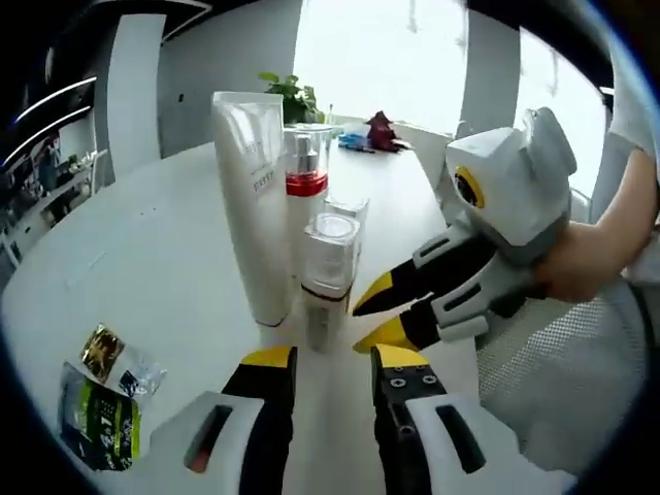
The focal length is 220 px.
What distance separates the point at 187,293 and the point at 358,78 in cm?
239.1

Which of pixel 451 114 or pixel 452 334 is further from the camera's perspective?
pixel 451 114

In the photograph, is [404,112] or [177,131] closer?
[404,112]

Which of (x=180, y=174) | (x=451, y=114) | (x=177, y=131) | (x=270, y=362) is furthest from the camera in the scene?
(x=177, y=131)

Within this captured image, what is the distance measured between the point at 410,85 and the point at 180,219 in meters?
2.301

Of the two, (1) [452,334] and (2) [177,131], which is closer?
(1) [452,334]

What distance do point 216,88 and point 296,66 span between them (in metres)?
1.072

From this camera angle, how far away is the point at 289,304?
0.166m

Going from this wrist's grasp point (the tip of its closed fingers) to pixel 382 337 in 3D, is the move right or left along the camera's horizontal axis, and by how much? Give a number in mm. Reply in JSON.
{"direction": "right", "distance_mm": 35}

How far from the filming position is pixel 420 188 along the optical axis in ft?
1.879

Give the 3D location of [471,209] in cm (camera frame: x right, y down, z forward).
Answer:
(8.7, -2.3, 11.8)

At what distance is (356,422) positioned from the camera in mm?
125

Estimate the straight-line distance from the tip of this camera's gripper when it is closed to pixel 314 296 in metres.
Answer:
0.023

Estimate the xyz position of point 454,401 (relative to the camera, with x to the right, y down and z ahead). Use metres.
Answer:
(0.040, 0.052, 0.051)

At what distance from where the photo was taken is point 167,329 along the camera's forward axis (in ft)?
0.533

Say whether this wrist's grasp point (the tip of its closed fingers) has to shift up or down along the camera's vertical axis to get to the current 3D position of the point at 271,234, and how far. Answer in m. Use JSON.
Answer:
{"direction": "up", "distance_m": 0.057}

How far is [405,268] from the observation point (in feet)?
0.552

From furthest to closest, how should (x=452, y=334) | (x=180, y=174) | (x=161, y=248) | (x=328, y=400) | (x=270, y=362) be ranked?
(x=180, y=174), (x=161, y=248), (x=328, y=400), (x=452, y=334), (x=270, y=362)

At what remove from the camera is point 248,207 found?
0.313 ft

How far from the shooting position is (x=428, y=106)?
1.726m

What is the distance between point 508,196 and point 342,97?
7.868ft

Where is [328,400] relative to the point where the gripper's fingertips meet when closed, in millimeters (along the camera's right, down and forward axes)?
(-2, 70, 16)

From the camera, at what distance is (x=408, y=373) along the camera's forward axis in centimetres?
7.4

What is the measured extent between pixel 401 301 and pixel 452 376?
96 mm

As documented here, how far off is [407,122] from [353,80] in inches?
28.31

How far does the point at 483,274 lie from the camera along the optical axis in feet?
0.359

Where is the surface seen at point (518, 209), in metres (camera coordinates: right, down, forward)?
(0.087, -0.017, 0.075)
